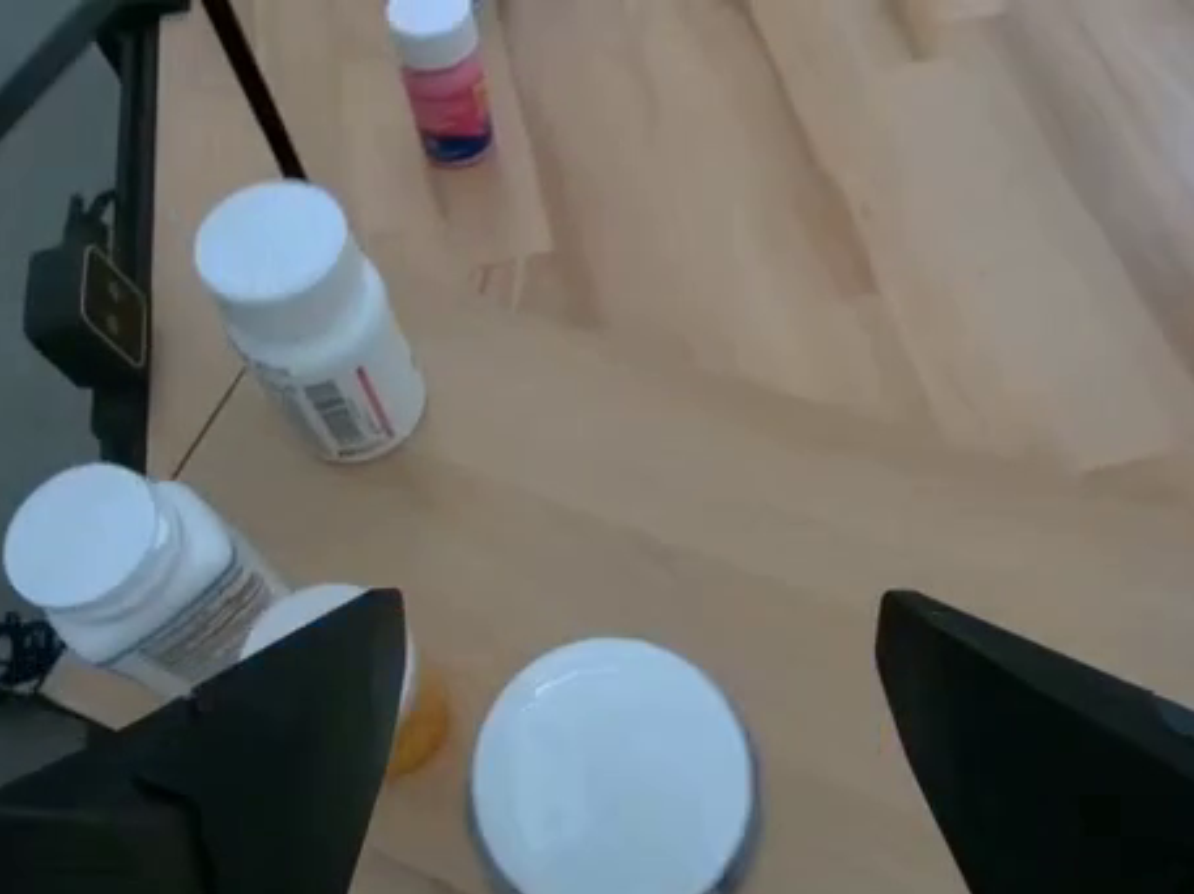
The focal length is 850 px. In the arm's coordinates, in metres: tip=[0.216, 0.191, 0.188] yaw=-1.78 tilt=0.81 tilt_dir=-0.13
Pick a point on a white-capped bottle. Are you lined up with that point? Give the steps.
White-capped bottle: at (610, 780)
Going straight down, the gripper lands at: (652, 669)
Error right in the picture ≈ -0.007 m
Error up in the picture ≈ -0.017 m
Picture right, in the arm's axes = (cos(yaw), sin(yaw)) = (cos(-1.78), sin(-1.78)) = (-0.208, -0.978)
Picture up, in the arm's axes = (-sin(yaw), cos(yaw)) = (0.978, -0.208)
Move = error right · picture right + error up · picture up = -0.007 · (-0.208, -0.978) + (-0.017) · (0.978, -0.208) = (-0.015, 0.010) m
Target = tip + move = (0.216, 0.191) + (-0.015, 0.010) = (0.201, 0.201) m
Distance to move = √((-0.015)² + 0.010²) = 0.018 m
Lined up (within 0.02 m)? 0.018 < 0.02, so yes
